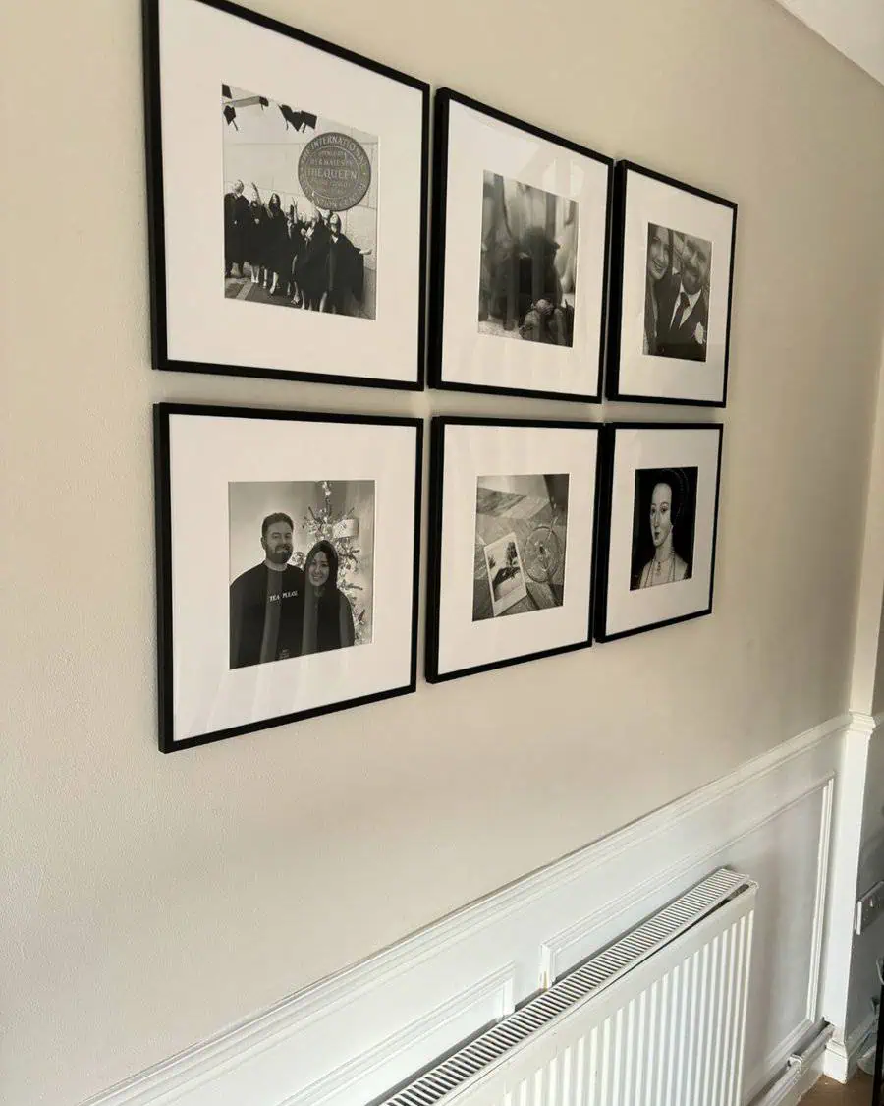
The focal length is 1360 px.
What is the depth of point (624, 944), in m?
3.006
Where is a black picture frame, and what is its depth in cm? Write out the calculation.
Position in the image: (167, 565)
Edge pixels: (223, 737), (286, 413)
Apparent size = √((286 - 223)² + (737 - 413)²) = 330 px
True size ≈ 50.5 cm
Distance = focal length · true size / apparent size = 1360 · 50.5 / 330 = 208.1 cm
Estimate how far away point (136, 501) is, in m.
2.041
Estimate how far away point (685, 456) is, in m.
3.038
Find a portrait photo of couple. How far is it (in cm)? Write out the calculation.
Position in the image: (300, 568)
Edge pixels: (280, 660), (319, 483)
Apparent size = √((319 - 280)² + (660 - 483)²) = 181 px
True size ≈ 29.7 cm
Distance = focal length · true size / apparent size = 1360 · 29.7 / 181 = 223.2 cm
